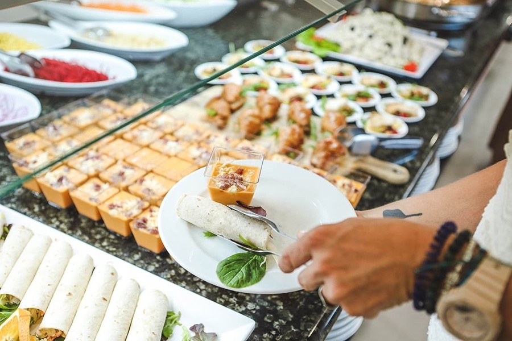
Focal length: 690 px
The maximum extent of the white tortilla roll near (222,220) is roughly 0.121 m.
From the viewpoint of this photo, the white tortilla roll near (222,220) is 0.832 m away.
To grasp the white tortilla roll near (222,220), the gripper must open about 0.035 m.
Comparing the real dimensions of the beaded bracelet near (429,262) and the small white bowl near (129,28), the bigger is the small white bowl.
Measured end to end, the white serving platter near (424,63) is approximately 0.371 m.
